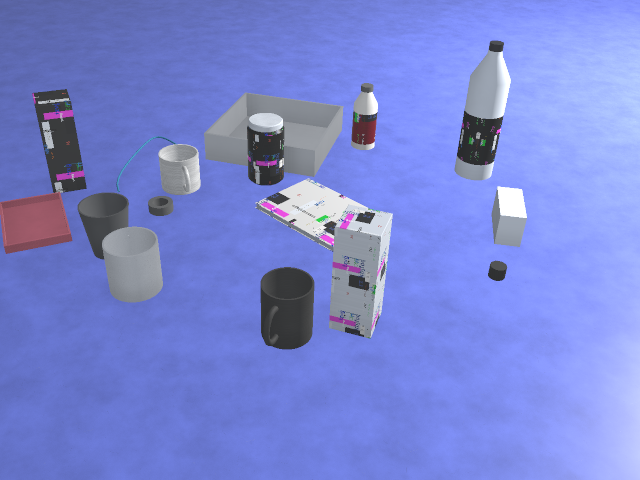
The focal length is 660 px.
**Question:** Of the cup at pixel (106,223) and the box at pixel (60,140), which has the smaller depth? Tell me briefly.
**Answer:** The cup is closest.

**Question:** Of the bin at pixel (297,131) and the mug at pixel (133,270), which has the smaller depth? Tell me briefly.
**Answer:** The mug is closest.

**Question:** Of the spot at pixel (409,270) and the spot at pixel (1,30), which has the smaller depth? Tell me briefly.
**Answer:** The spot at pixel (409,270) is closest.

